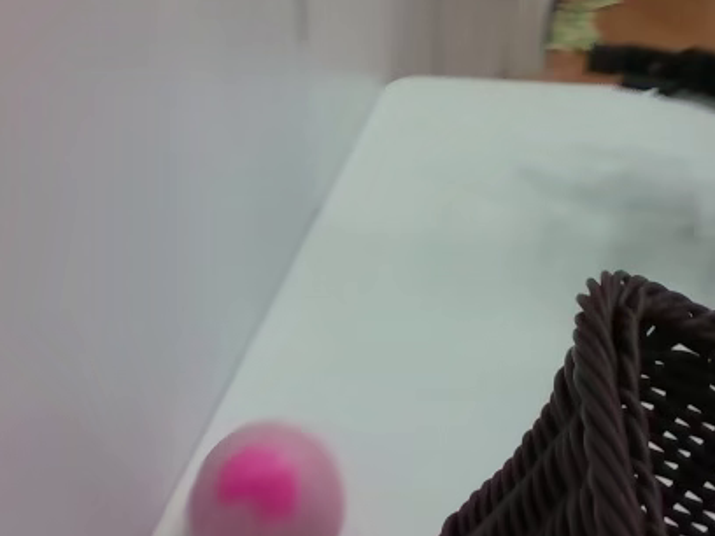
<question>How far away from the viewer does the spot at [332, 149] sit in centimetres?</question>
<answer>Around 68.8 centimetres</answer>
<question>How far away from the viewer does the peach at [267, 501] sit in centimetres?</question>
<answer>Around 41.4 centimetres</answer>
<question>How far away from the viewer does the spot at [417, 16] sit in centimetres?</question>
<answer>Around 90.5 centimetres</answer>
